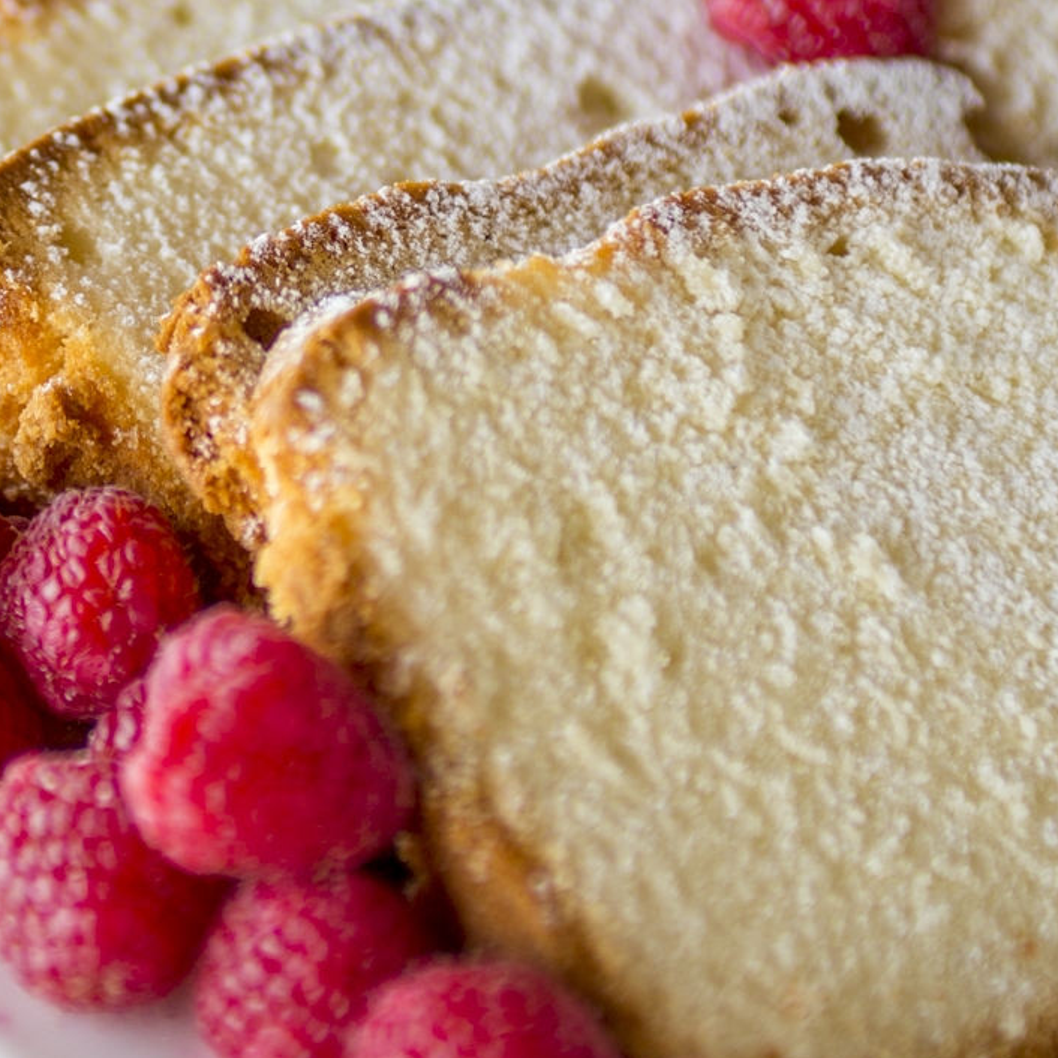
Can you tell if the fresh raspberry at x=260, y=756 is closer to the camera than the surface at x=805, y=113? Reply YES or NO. YES
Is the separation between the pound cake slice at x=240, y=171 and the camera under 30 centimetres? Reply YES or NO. NO
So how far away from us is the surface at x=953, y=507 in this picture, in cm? 35.7 centimetres
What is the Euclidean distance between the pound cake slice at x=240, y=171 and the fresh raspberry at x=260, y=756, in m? 0.081 metres
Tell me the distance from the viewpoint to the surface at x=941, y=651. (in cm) 34.9 centimetres
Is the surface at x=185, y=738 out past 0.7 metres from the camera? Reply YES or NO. NO
